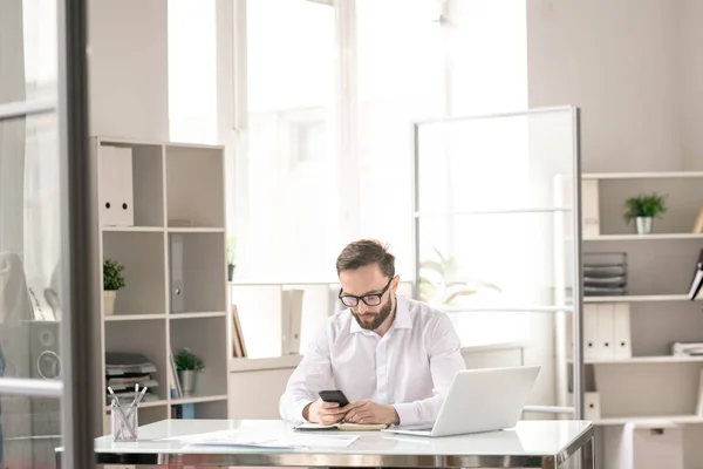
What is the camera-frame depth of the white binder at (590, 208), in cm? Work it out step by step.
Edge pixels: (589, 178), (591, 237)
Physical span across the view ≈ 32.5 cm
Apparent span = √((591 − 589)² + (237 − 178)²) = 59 px
Focal length ≈ 1150 px
Depth = focal length × physical span ÷ apparent span = 1150 × 32.5 ÷ 59 = 633.5 cm
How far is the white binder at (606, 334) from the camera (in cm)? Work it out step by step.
Edge pixels: (605, 303), (605, 358)
Physical span across the view ≈ 30.0 cm
Apparent span = 358 − 303 = 55 px
Depth = focal length × physical span ÷ apparent span = 1150 × 30.0 ÷ 55 = 627.3 cm
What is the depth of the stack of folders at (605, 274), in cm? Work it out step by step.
Edge pixels: (583, 274), (627, 274)
Physical span across the view ≈ 24.2 cm
Apparent span = 627 − 583 = 44 px
Depth = focal length × physical span ÷ apparent span = 1150 × 24.2 ÷ 44 = 632.5 cm
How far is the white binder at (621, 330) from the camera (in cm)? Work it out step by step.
Edge pixels: (621, 302), (623, 358)
Physical span across the view ≈ 30.5 cm
Apparent span = √((623 − 621)² + (358 − 302)²) = 56 px
Depth = focal length × physical span ÷ apparent span = 1150 × 30.5 ÷ 56 = 626.3 cm
